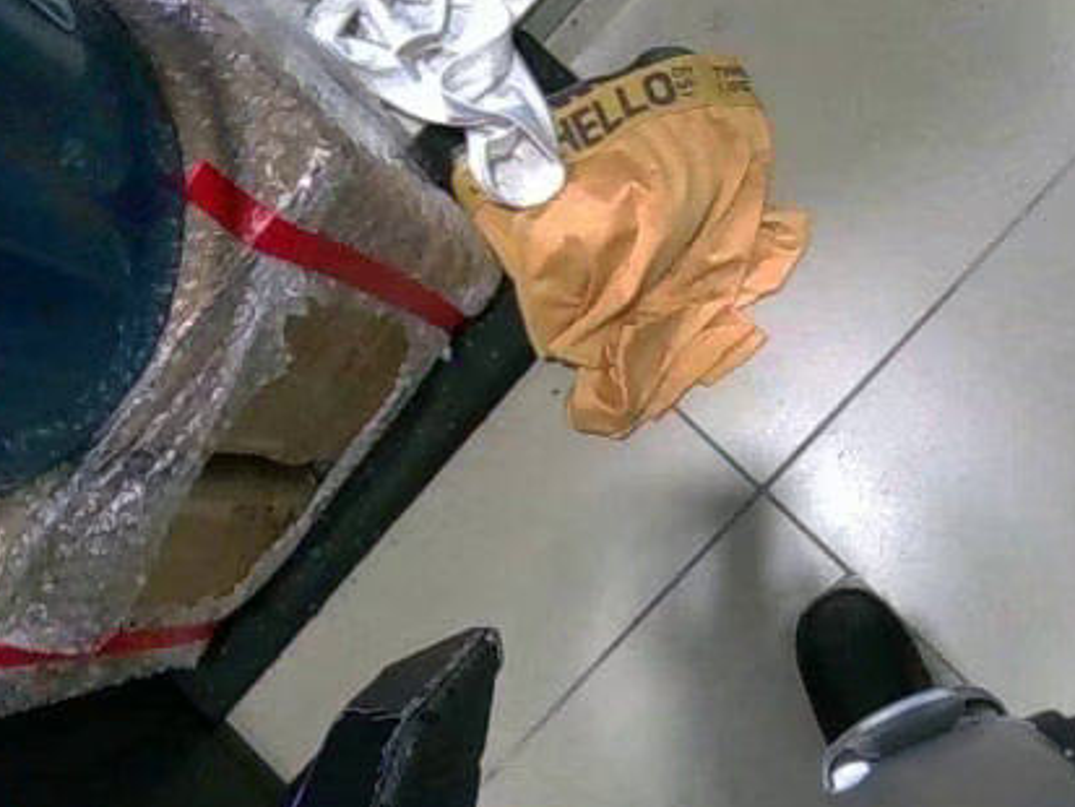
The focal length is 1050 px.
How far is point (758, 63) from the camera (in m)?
0.62
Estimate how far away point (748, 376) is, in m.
0.63
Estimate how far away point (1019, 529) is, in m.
0.62
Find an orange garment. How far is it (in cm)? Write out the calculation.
Position in the image: (639, 266)
Edge pixels: (580, 91), (722, 375)
Span in pixels = √((722 − 580)² + (375 − 91)²) = 318 px
Real span ≈ 17.8 cm
Depth = focal length × real span ÷ span in pixels = 1050 × 17.8 ÷ 318 = 58.8 cm
